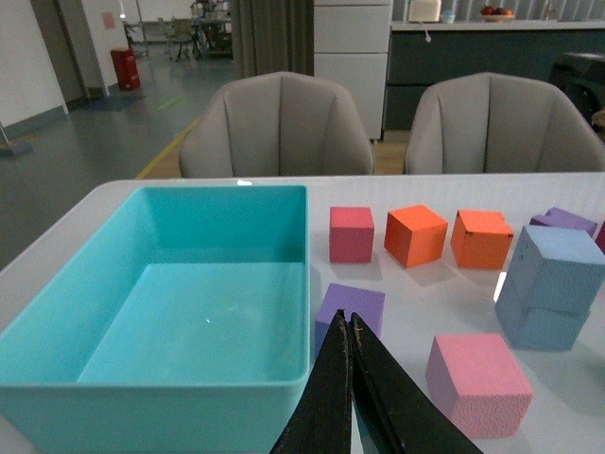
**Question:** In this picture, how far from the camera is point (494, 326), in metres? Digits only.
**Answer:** 0.426

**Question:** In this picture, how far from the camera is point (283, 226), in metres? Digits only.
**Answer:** 0.546

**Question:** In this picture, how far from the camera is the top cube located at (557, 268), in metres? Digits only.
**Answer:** 0.340

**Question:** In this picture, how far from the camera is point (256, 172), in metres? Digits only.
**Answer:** 0.985

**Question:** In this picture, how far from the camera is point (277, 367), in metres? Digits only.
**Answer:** 0.382

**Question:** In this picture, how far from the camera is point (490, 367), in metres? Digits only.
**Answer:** 0.301

